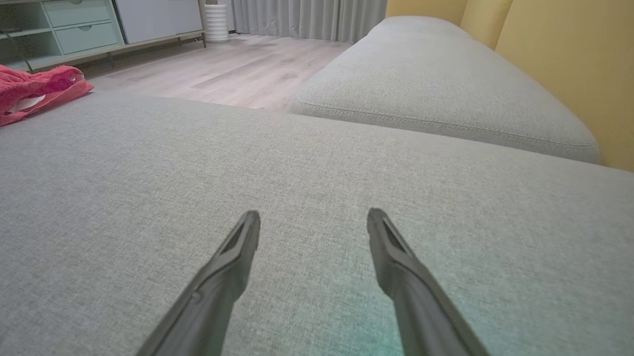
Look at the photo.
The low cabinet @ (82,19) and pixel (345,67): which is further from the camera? Of the pair the low cabinet @ (82,19) and pixel (345,67), the one farther out is the low cabinet @ (82,19).
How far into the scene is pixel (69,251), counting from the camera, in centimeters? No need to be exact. The depth of pixel (69,251) is 13 centimeters.
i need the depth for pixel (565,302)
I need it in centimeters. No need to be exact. The distance from the camera to pixel (565,302) is 12 centimeters.
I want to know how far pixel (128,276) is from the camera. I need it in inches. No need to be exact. In this image, the depth of pixel (128,276) is roughly 5 inches.
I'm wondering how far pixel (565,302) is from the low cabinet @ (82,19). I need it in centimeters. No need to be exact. The low cabinet @ (82,19) and pixel (565,302) sit about 247 centimeters from each other.
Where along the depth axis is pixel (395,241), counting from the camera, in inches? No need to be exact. From the lens, pixel (395,241) is about 3 inches away.
